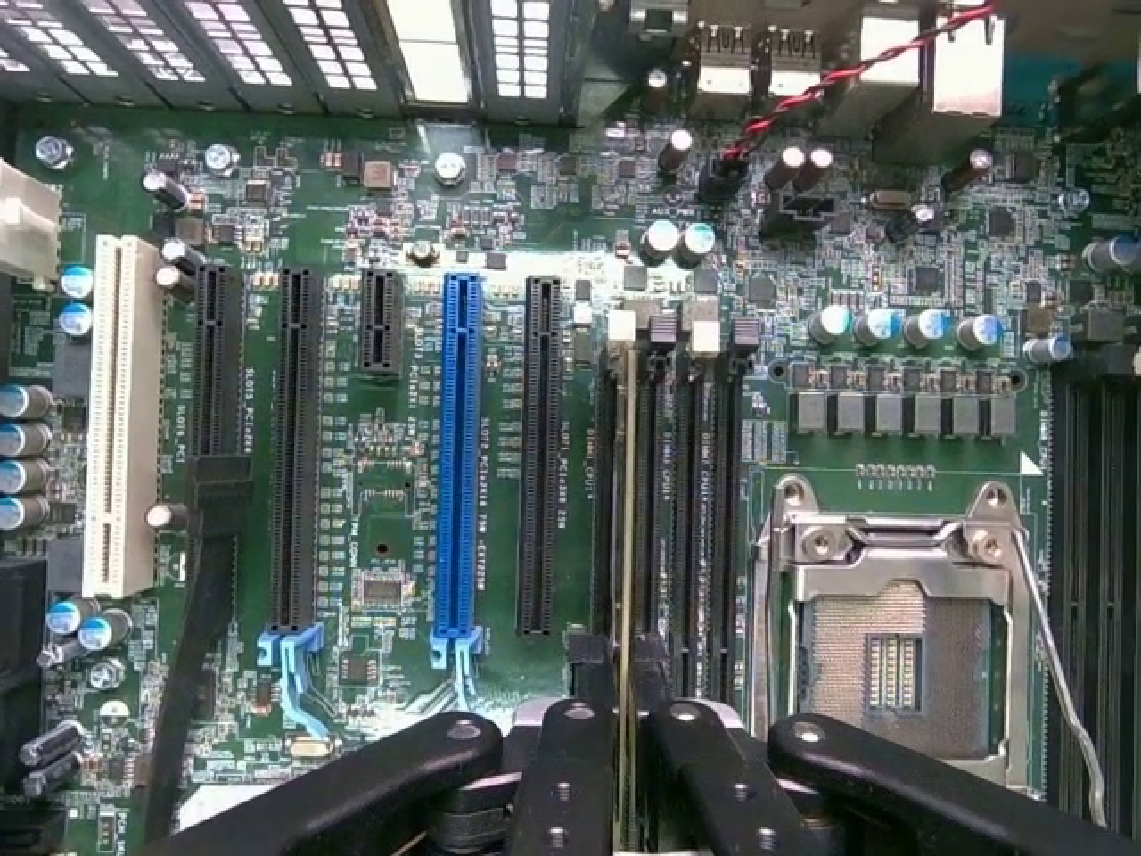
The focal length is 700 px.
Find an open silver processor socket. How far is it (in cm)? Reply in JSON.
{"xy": [892, 642], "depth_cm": 18.6}
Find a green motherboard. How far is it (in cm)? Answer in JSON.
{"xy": [410, 498], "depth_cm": 18.2}
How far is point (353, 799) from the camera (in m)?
0.082
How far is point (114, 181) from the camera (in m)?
0.180
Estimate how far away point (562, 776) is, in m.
0.087
